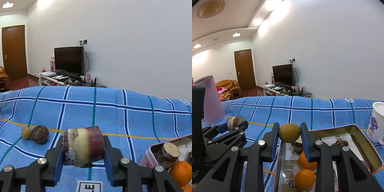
Input: How far from the camera would you say the blue checked cloth at pixel (106, 113) is? A rough figure will do.
Output: ~0.3 m
Input: Measure the brown fruit at pixel (40, 134) to the surface at (52, 75), straight line. A rough figure will do.
Output: ~2.0 m
Input: Say how far the surface at (33, 45) is from the blue checked cloth at pixel (106, 113). A rough figure will do.
Output: ~3.7 m
